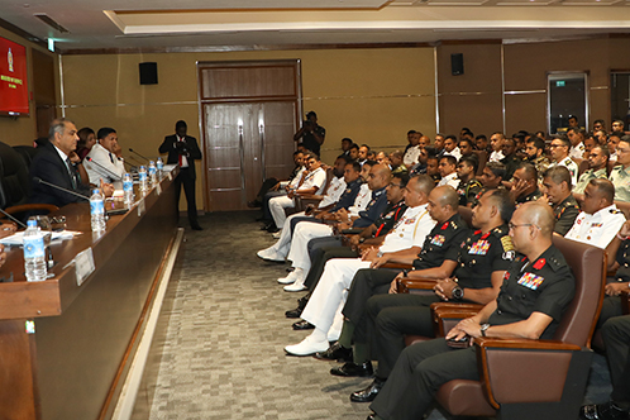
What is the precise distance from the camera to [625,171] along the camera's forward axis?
5921mm

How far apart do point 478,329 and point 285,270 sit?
448 centimetres

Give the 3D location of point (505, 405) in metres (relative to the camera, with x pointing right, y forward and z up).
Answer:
(0.78, 2.92, -0.79)

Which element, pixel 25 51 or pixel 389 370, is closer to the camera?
pixel 389 370

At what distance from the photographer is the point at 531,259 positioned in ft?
10.4

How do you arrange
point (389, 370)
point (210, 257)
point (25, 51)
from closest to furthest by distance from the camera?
point (389, 370) → point (210, 257) → point (25, 51)

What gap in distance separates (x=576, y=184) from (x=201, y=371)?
4.35m

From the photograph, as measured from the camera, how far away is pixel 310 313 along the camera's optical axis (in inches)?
200

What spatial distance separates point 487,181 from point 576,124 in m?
7.22

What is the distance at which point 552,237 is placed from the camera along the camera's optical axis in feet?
10.6

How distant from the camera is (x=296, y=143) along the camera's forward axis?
1357 cm

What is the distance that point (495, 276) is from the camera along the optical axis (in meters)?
3.70

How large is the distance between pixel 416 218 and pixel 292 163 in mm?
9093

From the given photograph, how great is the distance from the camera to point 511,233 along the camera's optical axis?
3.26 m

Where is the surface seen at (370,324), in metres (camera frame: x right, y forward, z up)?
(0.32, 4.20, -0.66)

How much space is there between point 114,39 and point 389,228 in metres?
8.27

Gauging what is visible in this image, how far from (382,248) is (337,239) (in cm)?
140

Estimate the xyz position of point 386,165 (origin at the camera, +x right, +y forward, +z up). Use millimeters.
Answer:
(654, 6544, 409)

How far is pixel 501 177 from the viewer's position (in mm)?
6873

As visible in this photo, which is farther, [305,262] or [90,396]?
[305,262]

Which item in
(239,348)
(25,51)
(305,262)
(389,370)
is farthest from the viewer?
(25,51)

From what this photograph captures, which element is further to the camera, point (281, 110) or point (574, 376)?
point (281, 110)

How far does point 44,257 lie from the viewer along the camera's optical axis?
2.53 meters
